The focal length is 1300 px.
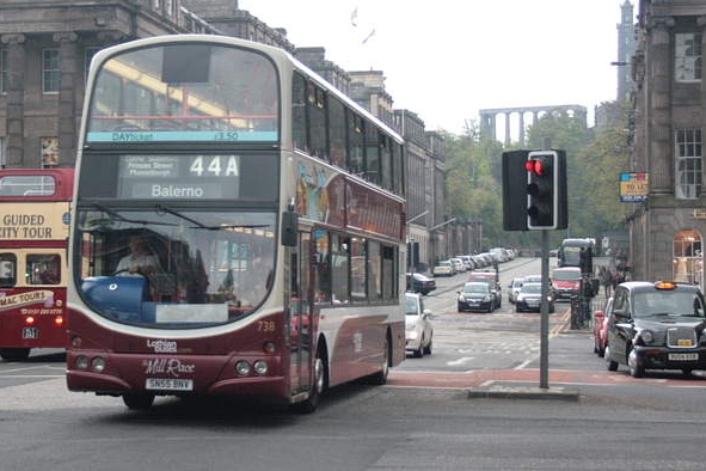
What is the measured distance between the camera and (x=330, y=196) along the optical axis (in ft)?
54.3

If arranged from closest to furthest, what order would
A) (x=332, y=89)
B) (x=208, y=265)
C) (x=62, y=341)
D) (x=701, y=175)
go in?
(x=208, y=265)
(x=332, y=89)
(x=62, y=341)
(x=701, y=175)

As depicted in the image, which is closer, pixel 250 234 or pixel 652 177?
pixel 250 234

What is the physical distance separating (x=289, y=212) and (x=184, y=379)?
2128mm

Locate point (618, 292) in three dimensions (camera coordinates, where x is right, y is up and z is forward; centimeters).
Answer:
(551, -118, 2751)

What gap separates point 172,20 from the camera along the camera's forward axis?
2766 inches

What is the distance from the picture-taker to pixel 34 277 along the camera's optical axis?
2744 cm

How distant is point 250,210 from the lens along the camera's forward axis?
14.1m

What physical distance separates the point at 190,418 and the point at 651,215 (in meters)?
48.1

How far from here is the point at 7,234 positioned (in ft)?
89.6

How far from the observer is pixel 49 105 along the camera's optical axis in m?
65.0

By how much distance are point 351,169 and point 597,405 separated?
15.0 feet

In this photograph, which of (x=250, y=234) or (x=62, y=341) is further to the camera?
(x=62, y=341)

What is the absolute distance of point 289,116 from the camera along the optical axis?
14364mm

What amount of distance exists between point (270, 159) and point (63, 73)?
52181 mm

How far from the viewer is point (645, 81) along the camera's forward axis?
68864 mm

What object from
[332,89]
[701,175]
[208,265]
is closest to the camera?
[208,265]

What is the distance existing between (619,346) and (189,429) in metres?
13.9

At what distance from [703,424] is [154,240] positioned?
21.4ft

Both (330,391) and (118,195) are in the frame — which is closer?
(118,195)

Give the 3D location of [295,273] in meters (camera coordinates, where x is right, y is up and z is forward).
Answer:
(-0.65, -0.42, 14.63)

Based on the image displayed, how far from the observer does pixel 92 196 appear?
14.3 meters

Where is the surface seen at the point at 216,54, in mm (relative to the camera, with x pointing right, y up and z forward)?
(-1538, 2046, 14571)
